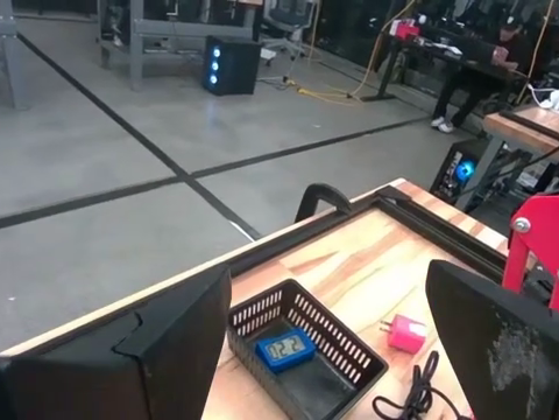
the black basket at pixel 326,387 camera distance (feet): 1.3
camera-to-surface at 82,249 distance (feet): 5.8
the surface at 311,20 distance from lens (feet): 16.2
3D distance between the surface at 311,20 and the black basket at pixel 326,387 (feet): 17.4
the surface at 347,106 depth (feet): 14.7
